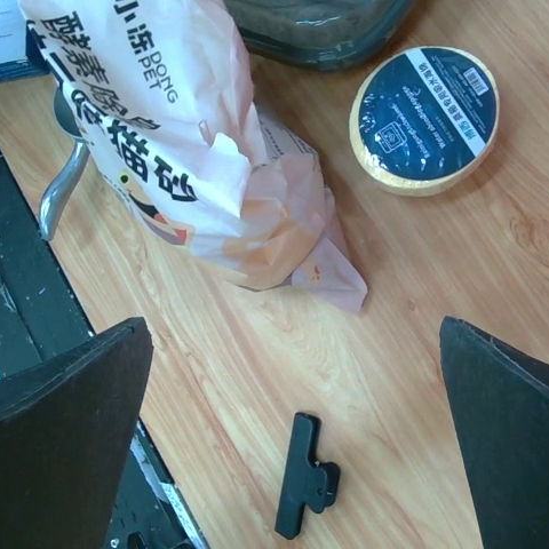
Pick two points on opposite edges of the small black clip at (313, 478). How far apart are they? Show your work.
Real size ~ 4.6 cm
Edges: (283, 473), (339, 483)
Size in the image = sqrt((339 - 283)**2 + (483 - 473)**2) = 57 px
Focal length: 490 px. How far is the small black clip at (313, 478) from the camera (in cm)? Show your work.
Depth = focal length * real size / size in the image = 490 * 4.6 / 57 = 39.5 cm
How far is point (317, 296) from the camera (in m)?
0.406
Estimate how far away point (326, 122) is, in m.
0.409
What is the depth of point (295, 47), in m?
0.345
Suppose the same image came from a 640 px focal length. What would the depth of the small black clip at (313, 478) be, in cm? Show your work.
Depth = focal length * real size / size in the image = 640 * 4.6 / 57 = 51.6 cm
